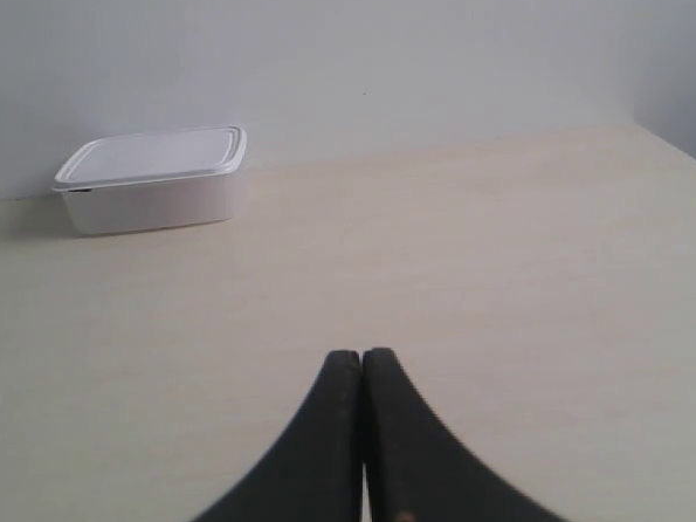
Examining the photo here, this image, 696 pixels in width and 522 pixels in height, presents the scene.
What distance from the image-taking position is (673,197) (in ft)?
1.812

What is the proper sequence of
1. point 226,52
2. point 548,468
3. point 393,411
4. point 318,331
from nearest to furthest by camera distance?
point 393,411
point 548,468
point 318,331
point 226,52

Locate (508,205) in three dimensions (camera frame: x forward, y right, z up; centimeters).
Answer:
(56.0, 15.6, 5.4)

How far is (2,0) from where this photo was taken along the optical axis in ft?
1.811

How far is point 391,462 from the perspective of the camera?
77mm

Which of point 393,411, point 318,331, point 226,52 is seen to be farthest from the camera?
point 226,52

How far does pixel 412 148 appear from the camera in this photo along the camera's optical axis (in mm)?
686

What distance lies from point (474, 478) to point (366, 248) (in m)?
0.440

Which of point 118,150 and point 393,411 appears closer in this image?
point 393,411

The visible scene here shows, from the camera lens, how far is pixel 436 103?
0.656 metres

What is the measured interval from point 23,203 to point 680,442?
2.118ft

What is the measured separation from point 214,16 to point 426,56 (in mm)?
227

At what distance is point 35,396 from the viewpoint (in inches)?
15.31

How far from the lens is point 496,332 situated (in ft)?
1.338

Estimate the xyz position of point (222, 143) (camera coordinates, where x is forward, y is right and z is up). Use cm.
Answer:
(59.8, -13.1, 12.3)

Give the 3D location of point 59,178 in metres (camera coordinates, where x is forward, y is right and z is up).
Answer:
(0.544, -0.271, 0.078)

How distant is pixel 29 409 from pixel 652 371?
395mm

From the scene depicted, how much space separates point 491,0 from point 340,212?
0.274 m

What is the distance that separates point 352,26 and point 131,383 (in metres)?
0.413

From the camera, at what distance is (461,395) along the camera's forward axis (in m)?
0.362

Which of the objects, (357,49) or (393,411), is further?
(357,49)

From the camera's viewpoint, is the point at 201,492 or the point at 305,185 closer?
the point at 201,492

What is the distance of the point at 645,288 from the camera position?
43.7cm
